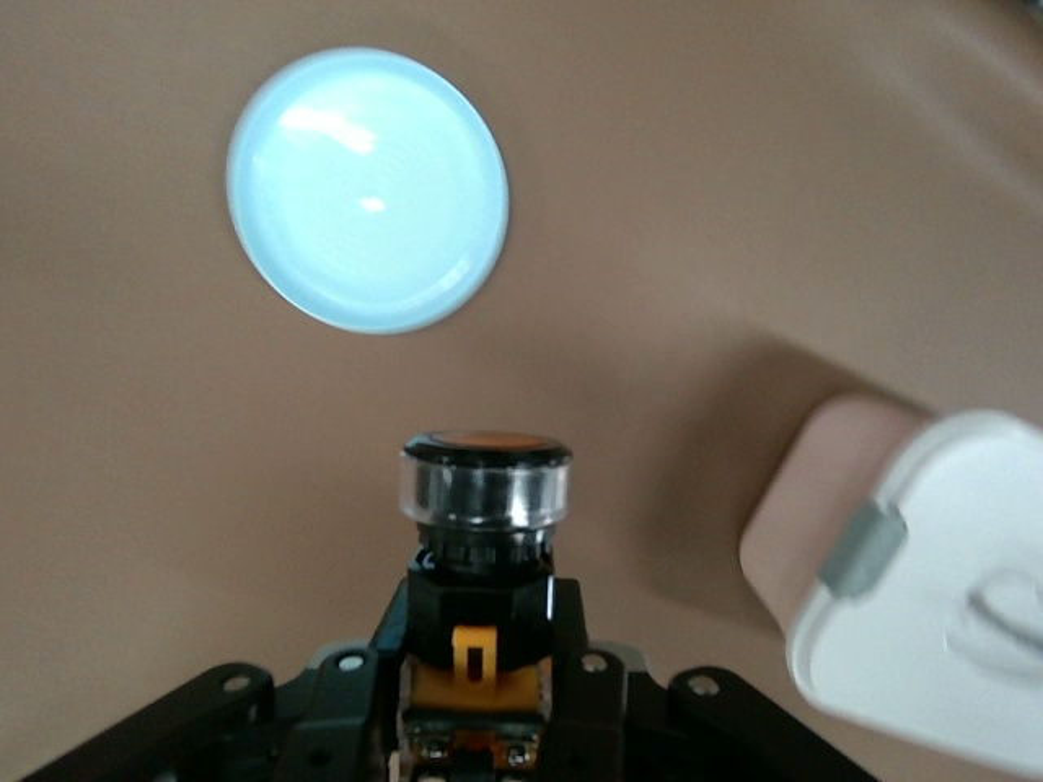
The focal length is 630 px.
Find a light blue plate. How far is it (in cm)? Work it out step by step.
Location: (367, 178)
Edge pixels: (263, 86), (472, 295)
Apparent size = √((472 − 263)² + (295 − 86)²) = 296 px
Actual size ≈ 19.3 cm
Depth = focal length × actual size / apparent size = 630 × 19.3 / 296 = 41.1 cm
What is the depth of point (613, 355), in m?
0.511
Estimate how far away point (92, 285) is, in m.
0.440
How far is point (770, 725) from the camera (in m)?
0.099
